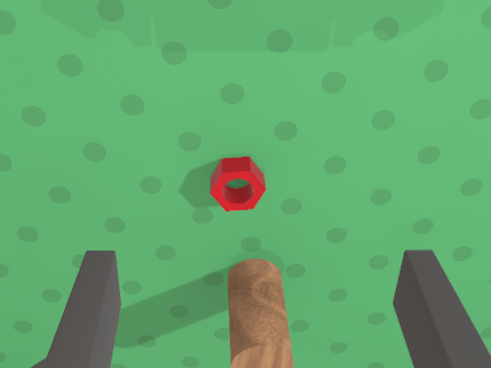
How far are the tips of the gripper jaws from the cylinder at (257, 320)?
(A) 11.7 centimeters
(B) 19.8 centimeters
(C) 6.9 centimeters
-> (A) 11.7 centimeters
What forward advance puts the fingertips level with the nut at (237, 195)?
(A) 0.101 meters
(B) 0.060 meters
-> (A) 0.101 meters
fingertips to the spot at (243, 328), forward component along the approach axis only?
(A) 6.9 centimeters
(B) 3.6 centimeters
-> (A) 6.9 centimeters
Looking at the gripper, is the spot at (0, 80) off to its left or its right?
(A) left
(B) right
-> (A) left
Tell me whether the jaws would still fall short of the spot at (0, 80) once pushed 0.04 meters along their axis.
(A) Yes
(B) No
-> (A) Yes
